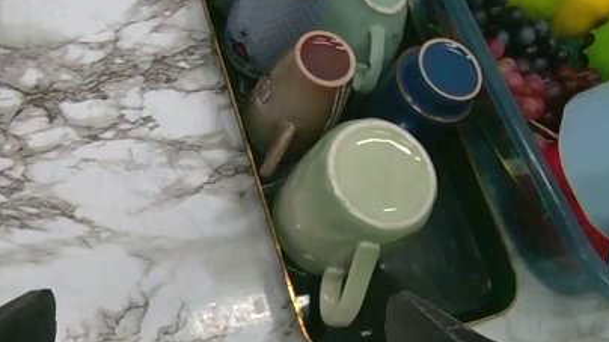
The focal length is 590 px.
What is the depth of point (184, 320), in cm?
39.3
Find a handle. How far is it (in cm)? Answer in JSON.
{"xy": [341, 300], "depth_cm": 37.1}
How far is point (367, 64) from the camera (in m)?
0.464
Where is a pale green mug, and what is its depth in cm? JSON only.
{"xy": [362, 190], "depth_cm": 35.1}
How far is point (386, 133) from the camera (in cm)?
36.7
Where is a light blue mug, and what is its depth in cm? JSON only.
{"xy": [278, 5], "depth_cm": 39.6}
